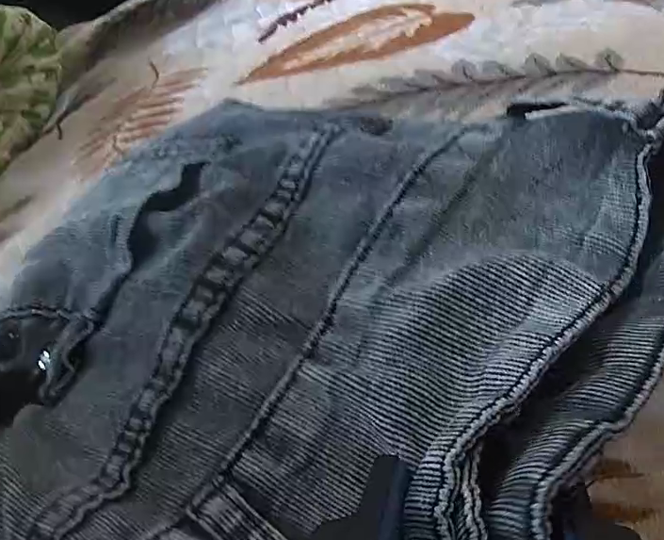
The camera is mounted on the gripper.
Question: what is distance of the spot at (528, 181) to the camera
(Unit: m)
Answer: 0.154 m

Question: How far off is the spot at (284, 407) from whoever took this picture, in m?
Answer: 0.131 m

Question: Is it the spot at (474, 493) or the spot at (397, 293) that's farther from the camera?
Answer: The spot at (397, 293)

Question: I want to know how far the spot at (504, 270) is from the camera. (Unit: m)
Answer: 0.136 m

